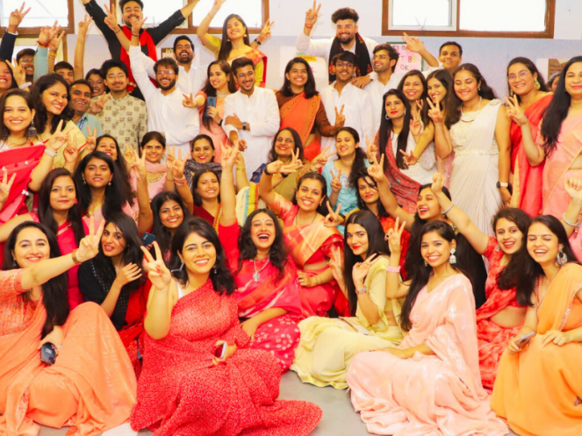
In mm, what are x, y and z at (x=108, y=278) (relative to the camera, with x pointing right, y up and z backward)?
(-985, -327, -3724)

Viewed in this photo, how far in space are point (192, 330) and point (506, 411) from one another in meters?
1.47

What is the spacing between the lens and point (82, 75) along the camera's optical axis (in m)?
5.62

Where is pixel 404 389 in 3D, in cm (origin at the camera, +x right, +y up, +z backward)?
(51, -78, -310)

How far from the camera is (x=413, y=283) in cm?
350

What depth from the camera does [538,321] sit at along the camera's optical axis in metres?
3.13

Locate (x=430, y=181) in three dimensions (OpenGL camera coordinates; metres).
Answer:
(0.90, 0.24, -4.40)

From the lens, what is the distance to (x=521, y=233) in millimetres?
3363

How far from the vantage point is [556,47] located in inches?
242

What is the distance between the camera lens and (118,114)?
492 cm

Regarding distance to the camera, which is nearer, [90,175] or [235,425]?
[235,425]

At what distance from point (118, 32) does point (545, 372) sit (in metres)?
3.89

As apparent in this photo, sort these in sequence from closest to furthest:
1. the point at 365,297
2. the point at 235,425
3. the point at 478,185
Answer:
the point at 235,425 → the point at 365,297 → the point at 478,185

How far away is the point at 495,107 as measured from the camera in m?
4.22

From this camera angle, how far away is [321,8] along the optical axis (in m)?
5.97

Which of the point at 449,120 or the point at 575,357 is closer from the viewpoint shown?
the point at 575,357

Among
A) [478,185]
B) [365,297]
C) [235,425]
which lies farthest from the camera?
[478,185]

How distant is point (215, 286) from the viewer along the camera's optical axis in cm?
330

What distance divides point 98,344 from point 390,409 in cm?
140

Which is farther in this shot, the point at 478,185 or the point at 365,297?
the point at 478,185

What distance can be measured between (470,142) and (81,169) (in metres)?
2.34

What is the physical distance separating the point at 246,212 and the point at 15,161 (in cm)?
136

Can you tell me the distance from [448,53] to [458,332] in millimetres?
2602
